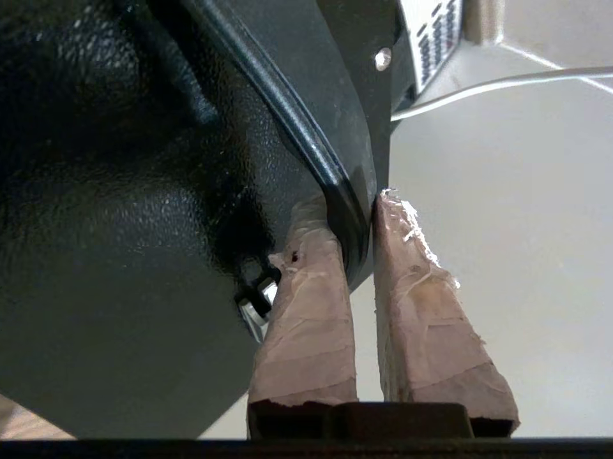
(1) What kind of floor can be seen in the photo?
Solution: A pale, light-grey tiled floor.
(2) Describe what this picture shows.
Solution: Two gripper fingers wrapped in worn, pinkish-tan tape are at the rounded edge of a shiny black object, with a white cable and a pale tiled floor beyond.
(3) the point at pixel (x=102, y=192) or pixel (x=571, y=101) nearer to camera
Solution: Comparing how far the point at pixel (x=102, y=192) and pixel (x=571, y=101) are from the camera, the nearer is the point at pixel (x=102, y=192).
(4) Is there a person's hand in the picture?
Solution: No, there is no person's hand in view.
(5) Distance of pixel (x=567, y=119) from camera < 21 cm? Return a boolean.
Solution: False
